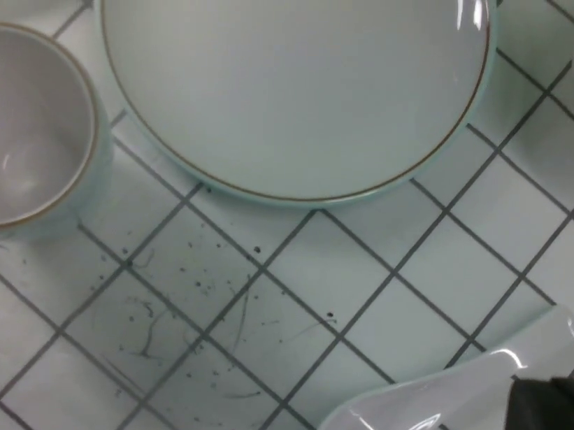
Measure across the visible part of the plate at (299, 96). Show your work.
Physical span ≈ 15.8 cm
Edge pixels: (127, 103), (475, 103)
Span in pixels = 475 - 127 = 348 px
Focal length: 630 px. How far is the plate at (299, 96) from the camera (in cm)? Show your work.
Depth = focal length · physical span / span in pixels = 630 · 15.8 / 348 = 28.6 cm
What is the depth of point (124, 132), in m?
0.293
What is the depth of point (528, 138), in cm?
31.5
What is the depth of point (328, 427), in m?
0.265
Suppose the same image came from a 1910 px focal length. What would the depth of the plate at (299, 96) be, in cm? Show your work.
Depth = focal length · physical span / span in pixels = 1910 · 15.8 / 348 = 86.7 cm
